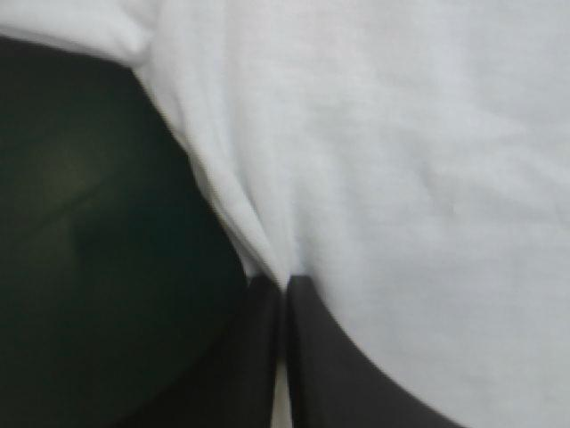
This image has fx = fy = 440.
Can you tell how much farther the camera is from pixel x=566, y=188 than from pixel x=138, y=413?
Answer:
about 5.7 centimeters
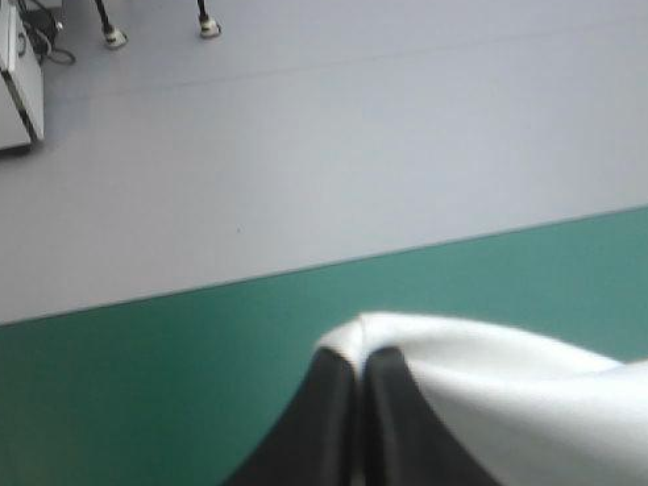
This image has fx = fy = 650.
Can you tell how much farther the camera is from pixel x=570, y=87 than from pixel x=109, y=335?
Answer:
about 153.2 centimeters
